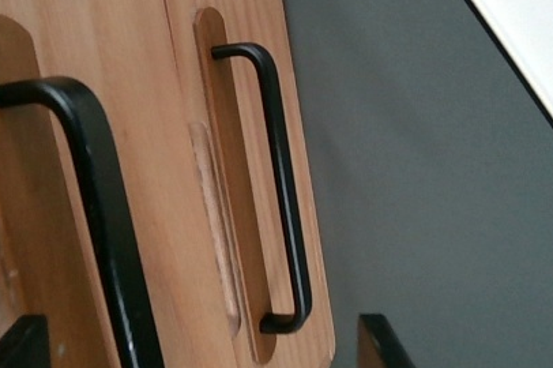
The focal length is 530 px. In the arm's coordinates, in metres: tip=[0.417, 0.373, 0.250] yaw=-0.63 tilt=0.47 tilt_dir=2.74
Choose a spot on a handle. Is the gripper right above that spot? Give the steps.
Handle: at (274, 323)
Spot straight below the gripper: (380, 138)
Offset right in the picture ~ -0.032 m
Offset up in the picture ~ -0.087 m
Picture right, in the arm's axes = (cos(yaw), sin(yaw)) = (cos(-0.63), sin(-0.63)) = (0.808, -0.589)
Picture up, in the arm's axes = (-sin(yaw), cos(yaw)) = (0.589, 0.808)
Move = offset right * picture right + offset up * picture up = -0.032 * (0.808, -0.589) + (-0.087) * (0.589, 0.808) = (-0.077, -0.051) m
Goal = tip + move = (0.417, 0.373) + (-0.077, -0.051) = (0.340, 0.322) m
Distance to move = sqrt((-0.077)**2 + (-0.051)**2) = 0.092 m
Lined up (within 0.02 m)? 0.092 >= 0.02, so no
